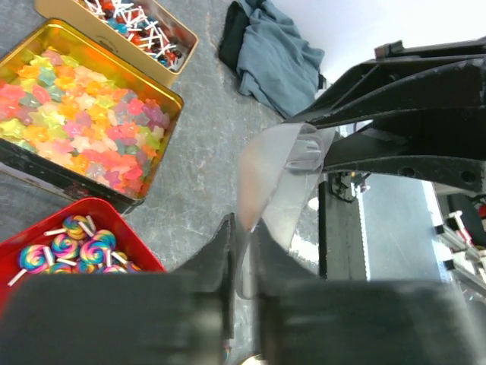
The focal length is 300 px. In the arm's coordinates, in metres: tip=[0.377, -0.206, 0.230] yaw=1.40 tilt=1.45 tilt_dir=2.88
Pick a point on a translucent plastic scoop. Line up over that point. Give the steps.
Translucent plastic scoop: at (282, 160)
Going straight down, the gripper lands at: (244, 220)
Gap right in the image ~ 0.011 m
Gap up in the image ~ 0.030 m
Image right, in the arm's axes = (cos(yaw), sin(yaw)) = (cos(1.40), sin(1.40)) = (0.170, 0.985)
Image up, in the arm's axes = (-sin(yaw), cos(yaw)) = (-0.985, 0.170)
Move = gap right * image right + gap up * image up = 0.011 * (0.170, 0.985) + 0.030 * (-0.985, 0.170) = (-0.028, 0.016) m
Goal = tip + move = (0.377, -0.206) + (-0.028, 0.016) = (0.349, -0.190) m
Length of the move = sqrt((-0.028)**2 + 0.016**2) = 0.032 m
Lined up before moving (within 0.02 m)? 0.032 >= 0.02, so no
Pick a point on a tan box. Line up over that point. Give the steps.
Tan box: at (157, 74)
Going straight down, the gripper lands at: (244, 220)
Gap right in the image ~ -0.021 m
Gap up in the image ~ 0.283 m
Image right, in the arm's axes = (cos(yaw), sin(yaw)) = (cos(1.40), sin(1.40)) = (0.170, 0.985)
Image up, in the arm's axes = (-sin(yaw), cos(yaw)) = (-0.985, 0.170)
Move = gap right * image right + gap up * image up = -0.021 * (0.170, 0.985) + 0.283 * (-0.985, 0.170) = (-0.282, 0.027) m
Goal = tip + move = (0.377, -0.206) + (-0.282, 0.027) = (0.095, -0.179) m
Length of the move = sqrt((-0.282)**2 + 0.027**2) = 0.283 m
Lined up before moving (within 0.02 m)? 0.283 >= 0.02, so no
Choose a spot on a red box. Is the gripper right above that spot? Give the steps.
Red box: at (107, 218)
Going straight down, the gripper lands at: (244, 220)
Gap right in the image ~ -0.038 m
Gap up in the image ~ 0.059 m
Image right, in the arm's axes = (cos(yaw), sin(yaw)) = (cos(1.40), sin(1.40)) = (0.170, 0.985)
Image up, in the arm's axes = (-sin(yaw), cos(yaw)) = (-0.985, 0.170)
Move = gap right * image right + gap up * image up = -0.038 * (0.170, 0.985) + 0.059 * (-0.985, 0.170) = (-0.065, -0.027) m
Goal = tip + move = (0.377, -0.206) + (-0.065, -0.027) = (0.312, -0.233) m
Length of the move = sqrt((-0.065)**2 + (-0.027)**2) = 0.070 m
Lined up (within 0.02 m)? 0.070 >= 0.02, so no
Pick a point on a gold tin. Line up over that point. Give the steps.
Gold tin: at (56, 36)
Going straight down, the gripper lands at: (244, 220)
Gap right in the image ~ -0.142 m
Gap up in the image ~ 0.262 m
Image right, in the arm's axes = (cos(yaw), sin(yaw)) = (cos(1.40), sin(1.40)) = (0.170, 0.985)
Image up, in the arm's axes = (-sin(yaw), cos(yaw)) = (-0.985, 0.170)
Move = gap right * image right + gap up * image up = -0.142 * (0.170, 0.985) + 0.262 * (-0.985, 0.170) = (-0.282, -0.095) m
Goal = tip + move = (0.377, -0.206) + (-0.282, -0.095) = (0.095, -0.301) m
Length of the move = sqrt((-0.282)**2 + (-0.095)**2) = 0.298 m
Lined up before moving (within 0.02 m)? 0.298 >= 0.02, so no
